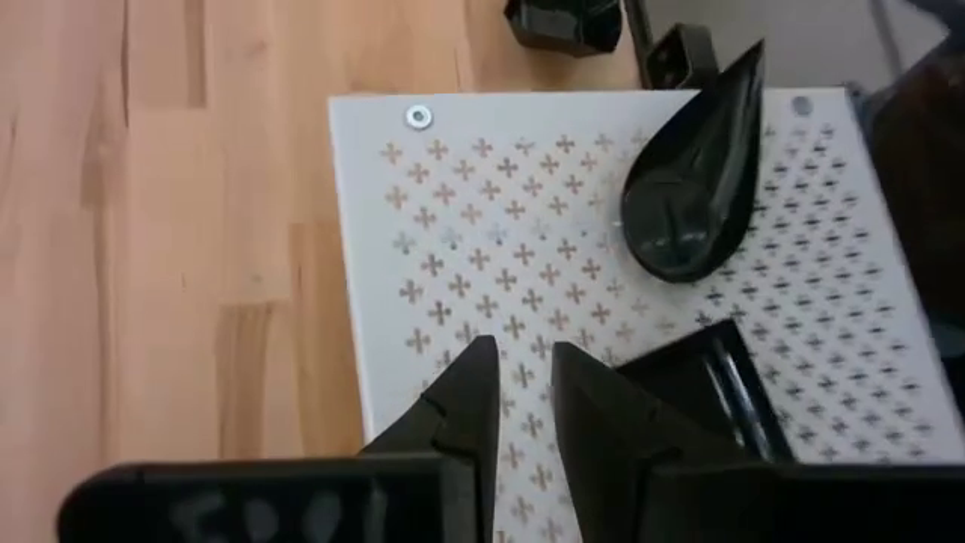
Input: Is the glossy black teardrop-shaped mini plate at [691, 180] sitting left or right of the fingertips?
Output: right
Input: quick one: wrist camera frame, up or down for the fingers to point at the glossy black teardrop-shaped mini plate
Output: up
Input: Along the gripper's forward direction, how far do the fingertips have left to the glossy black teardrop-shaped mini plate, in inches? No need to be exact.
Output: 3 in
